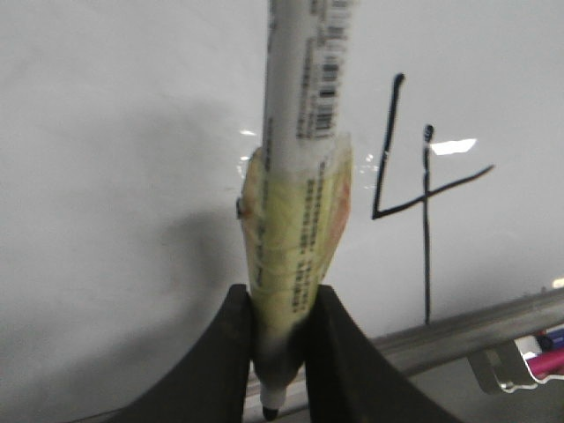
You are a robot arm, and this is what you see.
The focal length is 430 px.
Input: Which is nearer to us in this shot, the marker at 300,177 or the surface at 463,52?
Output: marker at 300,177
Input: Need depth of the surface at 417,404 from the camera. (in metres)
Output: 0.066
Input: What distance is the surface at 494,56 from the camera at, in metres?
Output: 0.191
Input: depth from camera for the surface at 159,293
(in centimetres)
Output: 15.3
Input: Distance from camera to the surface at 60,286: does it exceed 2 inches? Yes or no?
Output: Yes.
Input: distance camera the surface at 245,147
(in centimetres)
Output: 15.4
